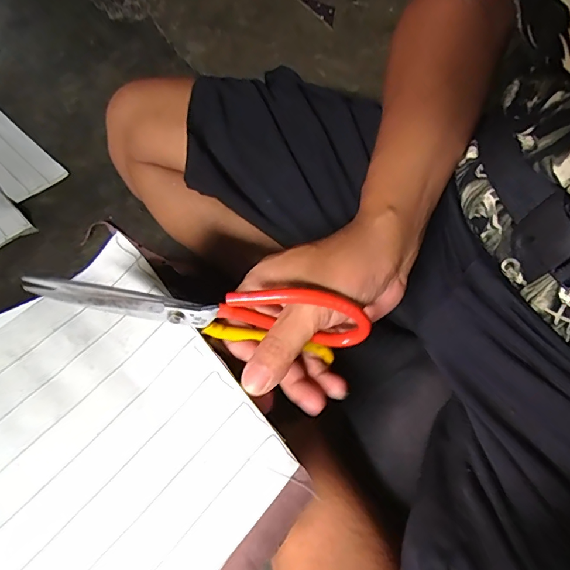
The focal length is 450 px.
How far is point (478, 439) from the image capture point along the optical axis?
0.33 metres

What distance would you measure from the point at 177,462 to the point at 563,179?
0.940 feet

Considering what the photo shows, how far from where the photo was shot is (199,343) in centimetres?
30.0

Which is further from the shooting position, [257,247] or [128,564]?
[257,247]

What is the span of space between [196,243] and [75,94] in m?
0.42

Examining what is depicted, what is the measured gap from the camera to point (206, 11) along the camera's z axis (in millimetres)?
825

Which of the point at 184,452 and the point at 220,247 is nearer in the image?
the point at 184,452

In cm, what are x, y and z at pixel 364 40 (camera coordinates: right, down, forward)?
(14.5, -44.3, 81.9)

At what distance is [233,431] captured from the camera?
28.2 centimetres

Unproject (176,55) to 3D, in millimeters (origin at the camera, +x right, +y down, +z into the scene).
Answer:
(-183, -385, 761)

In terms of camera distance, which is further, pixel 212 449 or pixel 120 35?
pixel 120 35

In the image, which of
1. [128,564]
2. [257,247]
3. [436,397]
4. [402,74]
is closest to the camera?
[128,564]

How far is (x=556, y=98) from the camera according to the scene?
0.876 ft

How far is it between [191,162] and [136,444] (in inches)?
10.48

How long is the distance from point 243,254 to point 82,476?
248mm

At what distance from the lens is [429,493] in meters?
0.32

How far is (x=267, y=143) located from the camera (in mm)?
430

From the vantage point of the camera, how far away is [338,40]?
0.81 meters

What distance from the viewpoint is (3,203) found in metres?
0.57

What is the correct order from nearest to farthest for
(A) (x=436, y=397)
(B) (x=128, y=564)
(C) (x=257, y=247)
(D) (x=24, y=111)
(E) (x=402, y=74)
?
(B) (x=128, y=564) < (E) (x=402, y=74) < (A) (x=436, y=397) < (C) (x=257, y=247) < (D) (x=24, y=111)

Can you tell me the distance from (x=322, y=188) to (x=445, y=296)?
0.496 ft

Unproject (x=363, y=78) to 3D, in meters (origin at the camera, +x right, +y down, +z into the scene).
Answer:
(0.132, -0.345, 0.756)

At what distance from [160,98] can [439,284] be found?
335 mm
